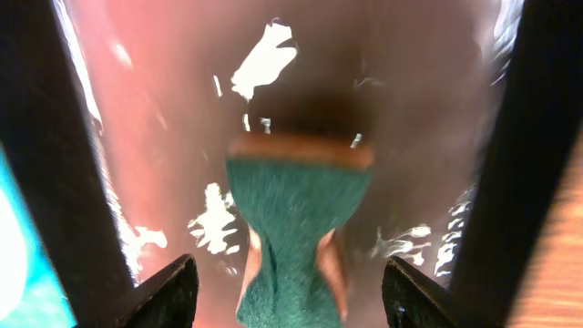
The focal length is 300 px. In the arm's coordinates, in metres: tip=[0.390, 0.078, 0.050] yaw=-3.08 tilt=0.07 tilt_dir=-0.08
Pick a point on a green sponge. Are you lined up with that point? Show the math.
Green sponge: at (298, 199)
Going straight down, the gripper lands at: (292, 233)
Error right in the picture ≈ 0.002 m
Error up in the picture ≈ 0.015 m
Picture right, in the arm's axes = (cos(yaw), sin(yaw)) = (cos(-3.08), sin(-3.08)) = (-0.998, -0.062)
Picture up, in the arm's axes = (-sin(yaw), cos(yaw)) = (0.062, -0.998)
Move = error right × picture right + error up × picture up = 0.002 × (-0.998, -0.062) + 0.015 × (0.062, -0.998) = (-0.001, -0.015) m
New position = tip + move = (0.390, 0.078) + (-0.001, -0.015) = (0.389, 0.063) m
Distance to move = √((-0.001)² + (-0.015)²) = 0.015 m
Lined up (within 0.02 m)? 0.015 < 0.02, so yes
